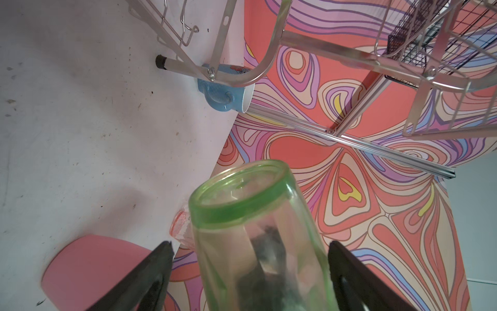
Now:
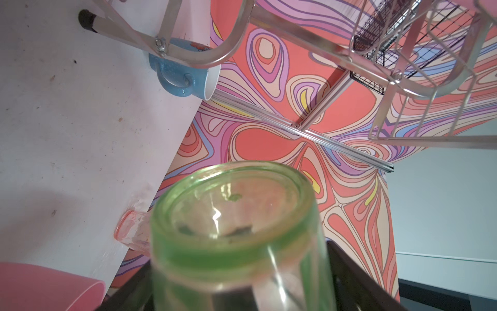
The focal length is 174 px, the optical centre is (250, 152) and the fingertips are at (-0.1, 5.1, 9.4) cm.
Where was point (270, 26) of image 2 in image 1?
[298, 44]
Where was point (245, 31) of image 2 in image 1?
[276, 52]
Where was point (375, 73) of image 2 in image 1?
[406, 73]
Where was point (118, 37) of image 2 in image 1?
[180, 71]
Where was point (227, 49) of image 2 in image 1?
[262, 68]
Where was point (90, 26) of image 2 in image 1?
[163, 66]
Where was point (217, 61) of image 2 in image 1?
[254, 80]
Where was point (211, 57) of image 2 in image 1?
[249, 77]
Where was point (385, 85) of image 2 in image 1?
[417, 82]
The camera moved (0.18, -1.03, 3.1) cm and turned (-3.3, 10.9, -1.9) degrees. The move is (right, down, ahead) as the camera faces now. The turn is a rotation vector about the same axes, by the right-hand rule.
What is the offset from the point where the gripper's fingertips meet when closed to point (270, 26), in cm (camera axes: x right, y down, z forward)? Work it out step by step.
Match in image 1: (298, 44)
Lens distortion: small
Corrected for the turn = (298, 44) rotated by (3.3, -10.9, 1.9) degrees = (269, 35)
Disparity in y = 35 − 26 = 9 px, too small to triangulate
Estimated depth ≈ 18.7 cm
Right of the camera ≈ 2.2 cm
Down from the camera ≈ -12.7 cm
Offset = (right, down, depth) − fingertips = (2.2, -12.7, 18.7) − (-0.1, 5.1, 9.4) = (2.3, -17.8, 9.3) cm
If I closed now, would that point be between the fingertips? no
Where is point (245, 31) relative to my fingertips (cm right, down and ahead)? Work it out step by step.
Match in image 1: (276, 52)
Lens distortion: small
Corrected for the turn = (276, 52) rotated by (3.3, -10.9, 1.9) degrees = (247, 40)
Disparity in y = 40 − 31 = 9 px, too small to triangulate
Estimated depth ≈ 18.4 cm
Right of the camera ≈ -0.6 cm
Down from the camera ≈ -12.0 cm
Offset = (right, down, depth) − fingertips = (-0.6, -12.0, 18.4) − (-0.1, 5.1, 9.4) = (-0.5, -17.1, 9.0) cm
If I closed now, would that point be between the fingertips? no
